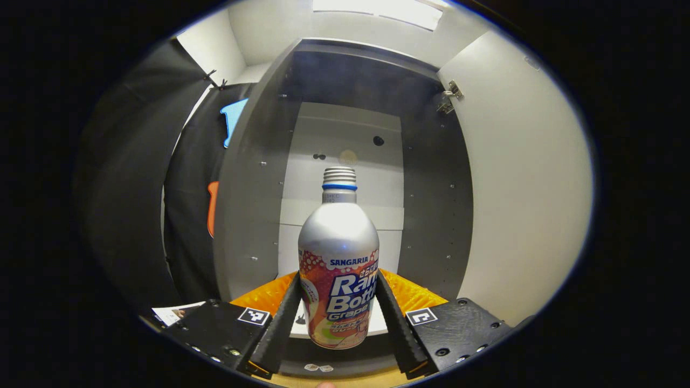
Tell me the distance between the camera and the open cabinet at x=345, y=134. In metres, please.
0.477
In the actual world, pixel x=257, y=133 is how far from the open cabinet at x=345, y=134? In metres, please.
0.323
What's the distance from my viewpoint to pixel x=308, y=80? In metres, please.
0.348
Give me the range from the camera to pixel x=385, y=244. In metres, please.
0.444
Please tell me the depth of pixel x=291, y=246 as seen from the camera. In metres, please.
0.390
